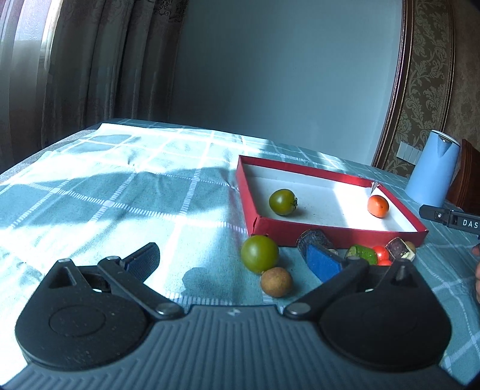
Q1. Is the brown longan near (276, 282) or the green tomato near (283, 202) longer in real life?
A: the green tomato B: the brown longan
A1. A: the green tomato

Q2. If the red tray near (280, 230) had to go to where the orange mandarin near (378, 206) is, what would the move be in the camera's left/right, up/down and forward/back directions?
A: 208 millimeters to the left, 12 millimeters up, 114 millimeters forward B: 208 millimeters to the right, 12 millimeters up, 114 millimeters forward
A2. B: 208 millimeters to the right, 12 millimeters up, 114 millimeters forward

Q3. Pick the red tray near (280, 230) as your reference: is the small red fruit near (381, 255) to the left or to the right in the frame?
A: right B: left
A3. A: right

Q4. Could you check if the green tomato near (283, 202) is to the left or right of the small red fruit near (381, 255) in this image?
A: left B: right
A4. A: left

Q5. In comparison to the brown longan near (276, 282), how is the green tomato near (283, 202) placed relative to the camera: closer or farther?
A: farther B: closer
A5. A: farther

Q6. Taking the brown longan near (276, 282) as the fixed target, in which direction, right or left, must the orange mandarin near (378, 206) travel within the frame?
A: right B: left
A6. B: left

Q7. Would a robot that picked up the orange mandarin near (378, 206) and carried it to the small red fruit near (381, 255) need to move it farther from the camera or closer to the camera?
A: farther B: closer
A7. B: closer

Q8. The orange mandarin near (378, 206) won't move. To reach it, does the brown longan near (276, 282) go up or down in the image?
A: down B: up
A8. B: up

